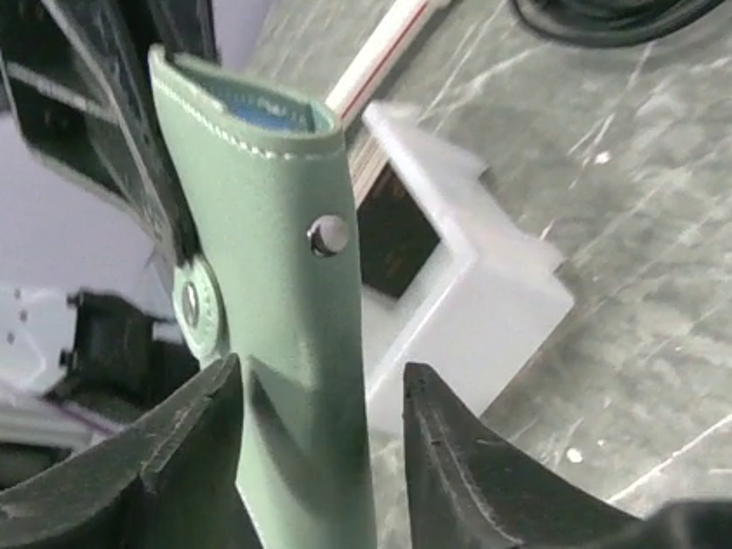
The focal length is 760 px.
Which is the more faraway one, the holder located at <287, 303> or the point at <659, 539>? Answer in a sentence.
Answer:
Ranking the holder located at <287, 303> and the point at <659, 539> by depth, the farther comes out as the holder located at <287, 303>.
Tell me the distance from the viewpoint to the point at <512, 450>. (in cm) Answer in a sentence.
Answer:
The point at <512, 450> is at a depth of 9.7 cm.
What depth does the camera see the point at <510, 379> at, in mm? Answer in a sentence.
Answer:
The point at <510, 379> sits 382 mm from the camera.
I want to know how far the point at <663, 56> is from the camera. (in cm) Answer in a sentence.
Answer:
The point at <663, 56> appears at a camera distance of 35.5 cm.
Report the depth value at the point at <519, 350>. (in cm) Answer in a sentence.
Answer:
Along the camera's viewing axis, the point at <519, 350> is 36.6 cm out.
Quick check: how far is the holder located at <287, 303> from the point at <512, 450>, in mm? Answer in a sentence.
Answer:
The real-world distance between the holder located at <287, 303> and the point at <512, 450> is approximately 48 mm.
